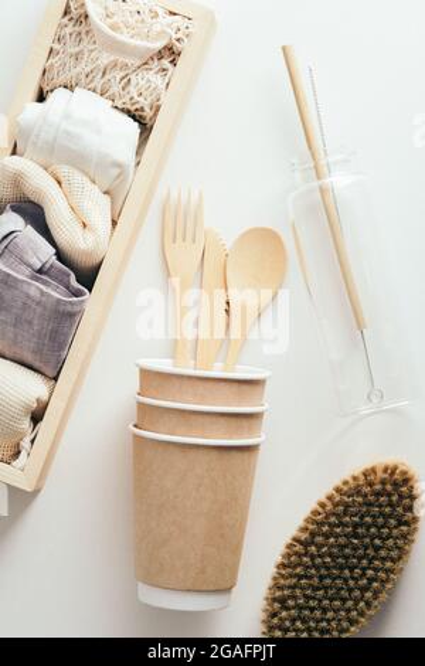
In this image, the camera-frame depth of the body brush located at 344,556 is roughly 90.5 cm.
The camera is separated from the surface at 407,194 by 96.0 cm.
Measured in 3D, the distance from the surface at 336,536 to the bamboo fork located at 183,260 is 20.2 cm.
